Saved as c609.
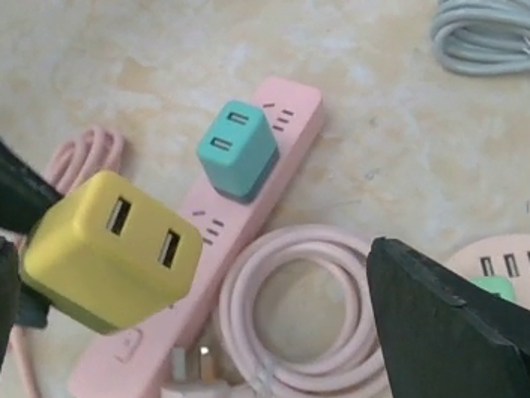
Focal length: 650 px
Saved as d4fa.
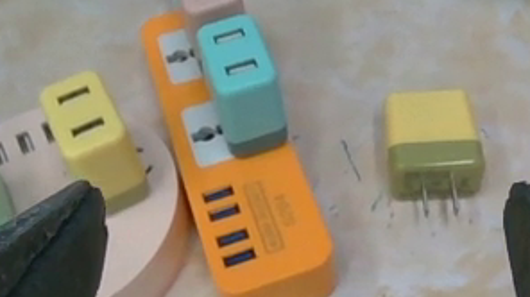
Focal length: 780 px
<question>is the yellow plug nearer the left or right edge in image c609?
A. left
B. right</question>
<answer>A. left</answer>
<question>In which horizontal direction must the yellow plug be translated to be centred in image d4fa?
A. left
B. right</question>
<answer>A. left</answer>
